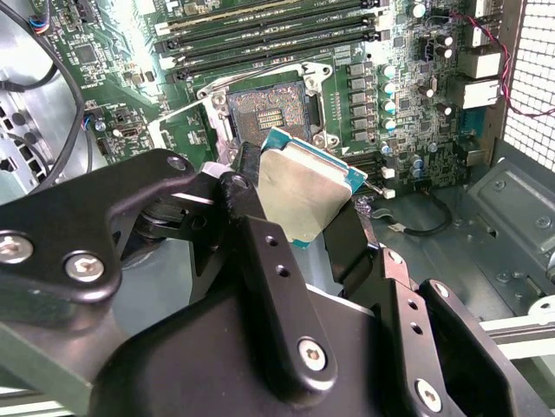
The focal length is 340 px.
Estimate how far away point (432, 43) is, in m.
0.24
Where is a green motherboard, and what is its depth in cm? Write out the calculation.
Location: (193, 78)
Edges: (84, 96), (445, 96)
Apparent size = 445 - 84 = 361 px
True size: about 27.8 cm
Depth = focal length * true size / apparent size = 340 * 27.8 / 361 = 26.2 cm
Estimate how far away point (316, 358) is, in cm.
6.4
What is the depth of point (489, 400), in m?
0.08
